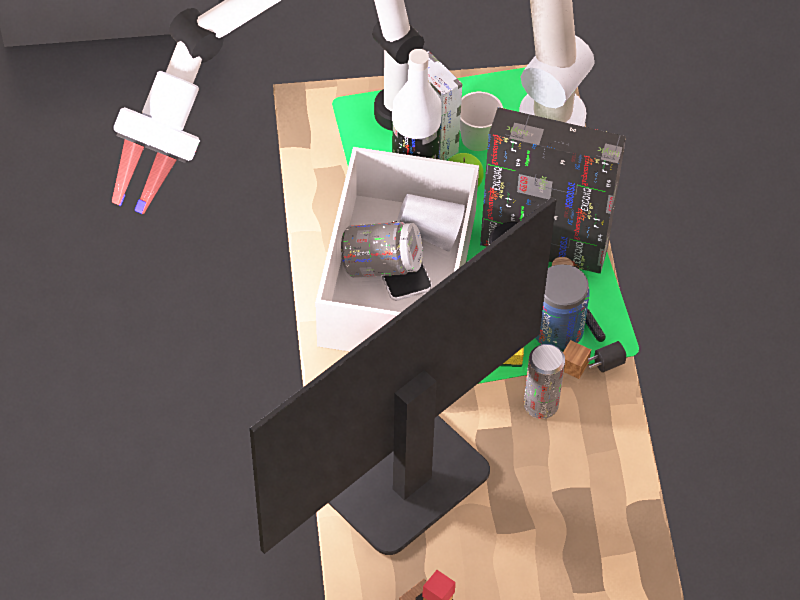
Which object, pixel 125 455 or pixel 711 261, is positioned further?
pixel 711 261

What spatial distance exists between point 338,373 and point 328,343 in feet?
1.727

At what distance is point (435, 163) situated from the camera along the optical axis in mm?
3271

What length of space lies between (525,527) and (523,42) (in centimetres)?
187.2

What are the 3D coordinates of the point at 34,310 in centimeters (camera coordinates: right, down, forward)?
(-74.5, 2.1, 426.1)

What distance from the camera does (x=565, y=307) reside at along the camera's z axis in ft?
10.238

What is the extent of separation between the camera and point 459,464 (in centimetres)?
309.4

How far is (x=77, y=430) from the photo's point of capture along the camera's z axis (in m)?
4.104

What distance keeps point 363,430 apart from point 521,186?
1.732ft

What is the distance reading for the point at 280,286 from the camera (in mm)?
4303

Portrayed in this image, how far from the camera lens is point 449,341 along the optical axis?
2.870 metres

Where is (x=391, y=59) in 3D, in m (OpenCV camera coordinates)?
(-0.014, -0.383, 3.329)

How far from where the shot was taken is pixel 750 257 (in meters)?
4.359

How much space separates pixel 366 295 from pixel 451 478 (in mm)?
352

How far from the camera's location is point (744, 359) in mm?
4217

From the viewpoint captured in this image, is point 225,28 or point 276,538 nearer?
point 276,538

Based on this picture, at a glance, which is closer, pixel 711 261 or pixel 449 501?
pixel 449 501
